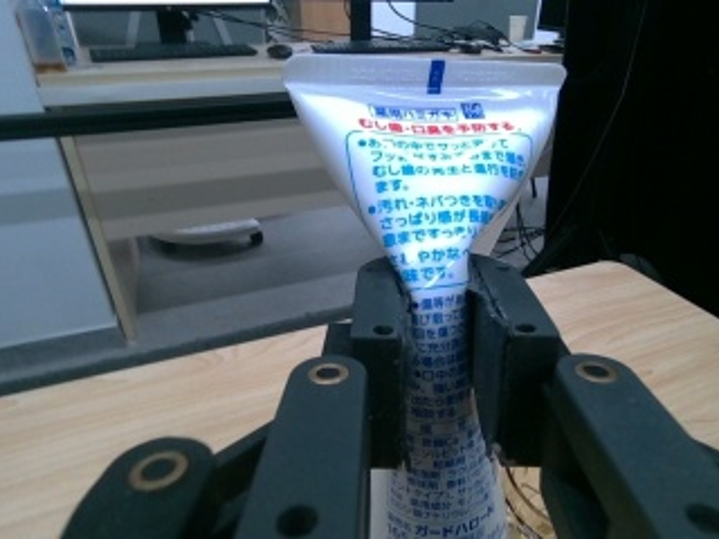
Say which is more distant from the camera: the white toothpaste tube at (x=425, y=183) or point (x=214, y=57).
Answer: point (x=214, y=57)
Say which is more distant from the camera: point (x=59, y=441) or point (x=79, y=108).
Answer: point (x=79, y=108)
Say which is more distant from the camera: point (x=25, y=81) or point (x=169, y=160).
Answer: point (x=169, y=160)
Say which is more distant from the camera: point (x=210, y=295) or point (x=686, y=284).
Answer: point (x=210, y=295)
